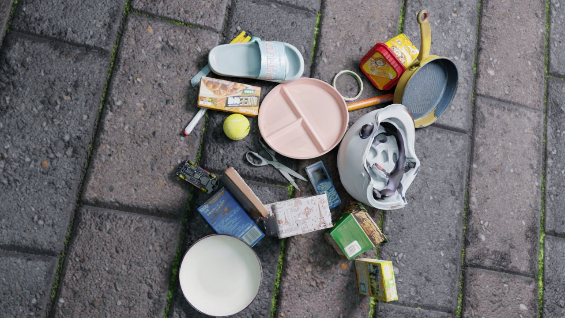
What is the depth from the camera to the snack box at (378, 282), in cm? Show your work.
Opposite edges: (357, 279), (395, 279)
Physical span across the view ≈ 9.1 cm
Apparent span = 395 - 357 = 38 px
Focal length ≈ 410 px
Depth = focal length × physical span / apparent span = 410 × 9.1 / 38 = 98.2 cm
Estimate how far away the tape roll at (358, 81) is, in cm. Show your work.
Opposite edges: (337, 73), (359, 97)
Physical span across the view ≈ 8.9 cm
Apparent span = √((359 - 337)² + (97 - 73)²) = 33 px
Depth = focal length × physical span / apparent span = 410 × 8.9 / 33 = 110.6 cm
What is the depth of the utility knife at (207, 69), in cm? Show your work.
Opposite edges: (190, 81), (250, 32)
Physical span across the view ≈ 20.3 cm
Apparent span = √((250 - 190)² + (81 - 32)²) = 77 px
Depth = focal length × physical span / apparent span = 410 × 20.3 / 77 = 108.1 cm
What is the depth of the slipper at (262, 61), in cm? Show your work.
Opposite edges: (208, 54), (304, 65)
Physical span across the view ≈ 24.4 cm
Apparent span = √((304 - 208)² + (65 - 54)²) = 97 px
Depth = focal length × physical span / apparent span = 410 × 24.4 / 97 = 103.1 cm
